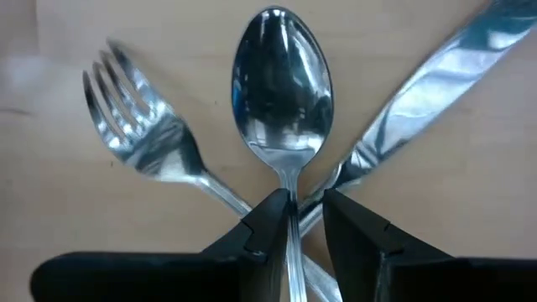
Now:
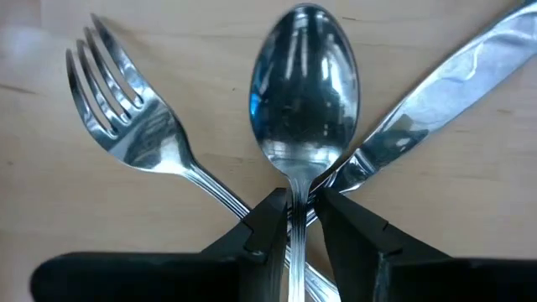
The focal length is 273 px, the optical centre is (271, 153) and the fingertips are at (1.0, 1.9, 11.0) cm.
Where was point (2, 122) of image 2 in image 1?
[3, 141]
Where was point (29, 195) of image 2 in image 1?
[30, 210]
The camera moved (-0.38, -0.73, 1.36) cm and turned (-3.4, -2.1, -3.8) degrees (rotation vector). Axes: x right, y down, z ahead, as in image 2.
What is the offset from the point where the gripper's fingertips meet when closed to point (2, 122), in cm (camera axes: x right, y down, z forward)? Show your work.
Match in image 1: (3, 141)
Lens distortion: small
With the camera's turn undone = (3, 141) rotated by (3.4, 2.1, 3.8) degrees = (22, 108)
Parallax in x = 22 - 2 = 20 px
Pixels from centre = 22 - 271 = -249 px
Depth = (focal length * move right - pixels from centre * move ahead) / parallax = (273 * (-0.38) - (-249) * 1.36) / 20 = (-103.74 - (-338.64)) / 20 = 234.9 / 20 = 11.7 cm
Right of the camera ≈ -11.7 cm
Down from the camera ≈ -1.4 cm
Offset = (right, down, depth) - fingertips = (-11.7, -1.4, 11.7) - (1.0, 1.9, 11.0) = (-12.7, -3.3, 0.7) cm
Would the fingertips close on that exact spot? no
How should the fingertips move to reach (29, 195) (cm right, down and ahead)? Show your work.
Match in image 1: (30, 210)
Lens distortion: small
With the camera's turn undone = (30, 210) rotated by (3.4, 2.1, 3.8) degrees = (47, 177)
Parallax in x = 47 - 29 = 18 px
Pixels from centre = 47 - 271 = -224 px
Depth = (focal length * move right - pixels from centre * move ahead) / parallax = (273 * (-0.38) - (-224) * 1.36) / 18 = (-103.74 - (-304.64)) / 18 = 200.9 / 18 = 11.2 cm
Right of the camera ≈ -10.1 cm
Down from the camera ≈ 1.8 cm
Offset = (right, down, depth) - fingertips = (-10.1, 1.8, 11.2) - (1.0, 1.9, 11.0) = (-11.1, -0.1, 0.2) cm
Would the fingertips close on that exact spot? no
